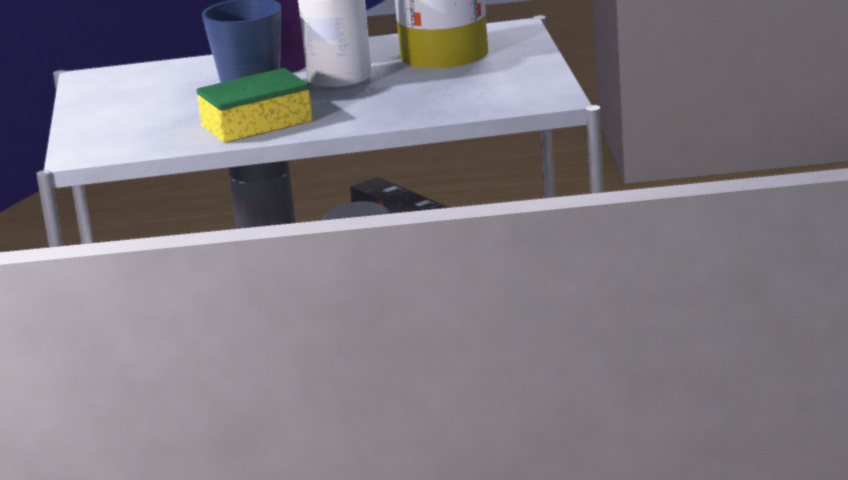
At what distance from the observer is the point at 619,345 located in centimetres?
135.8

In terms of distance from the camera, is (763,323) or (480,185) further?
(480,185)

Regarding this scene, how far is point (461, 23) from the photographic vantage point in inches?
76.34

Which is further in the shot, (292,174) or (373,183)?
(292,174)

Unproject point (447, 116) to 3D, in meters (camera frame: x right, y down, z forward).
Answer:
(0.021, -0.113, 1.826)

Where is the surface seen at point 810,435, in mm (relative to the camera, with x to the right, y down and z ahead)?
(269, 136, 1395)

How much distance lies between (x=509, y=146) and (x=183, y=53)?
1052 mm

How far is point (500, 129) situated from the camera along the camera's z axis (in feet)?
5.949

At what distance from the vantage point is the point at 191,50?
18.912ft

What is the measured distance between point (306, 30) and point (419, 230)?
626 millimetres

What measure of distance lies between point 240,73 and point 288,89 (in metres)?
0.079

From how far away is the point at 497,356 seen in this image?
1.355m

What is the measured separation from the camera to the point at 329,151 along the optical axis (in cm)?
180.2

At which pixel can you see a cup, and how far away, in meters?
(244, 37), 1.858 meters

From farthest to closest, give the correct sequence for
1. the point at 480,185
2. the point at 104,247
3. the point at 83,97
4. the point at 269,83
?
the point at 480,185, the point at 83,97, the point at 269,83, the point at 104,247

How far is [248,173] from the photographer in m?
2.027

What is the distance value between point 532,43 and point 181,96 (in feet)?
1.160

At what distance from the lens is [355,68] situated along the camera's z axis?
1.908 metres
